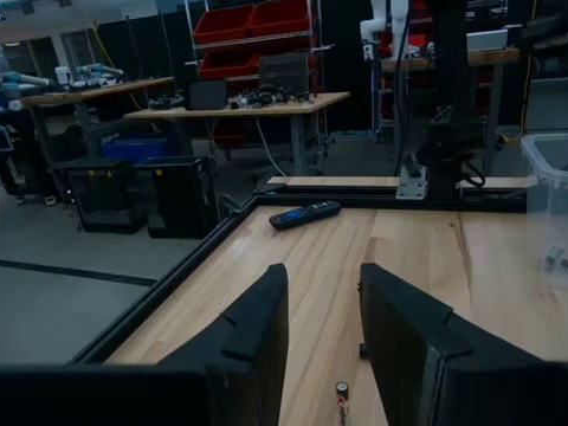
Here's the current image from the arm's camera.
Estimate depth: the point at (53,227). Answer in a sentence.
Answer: Seen from the camera, the point at (53,227) lies at a depth of 308.4 cm.
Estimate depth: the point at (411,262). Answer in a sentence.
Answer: Seen from the camera, the point at (411,262) lies at a depth of 54.8 cm.
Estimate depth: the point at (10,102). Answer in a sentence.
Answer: Seen from the camera, the point at (10,102) lies at a depth of 331.0 cm.
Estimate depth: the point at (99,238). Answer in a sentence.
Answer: Seen from the camera, the point at (99,238) lies at a depth of 279.3 cm.
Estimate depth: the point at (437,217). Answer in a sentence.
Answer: Seen from the camera, the point at (437,217) lies at a depth of 67.1 cm.
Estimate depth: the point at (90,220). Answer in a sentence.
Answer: Seen from the camera, the point at (90,220) lies at a depth of 293.4 cm.
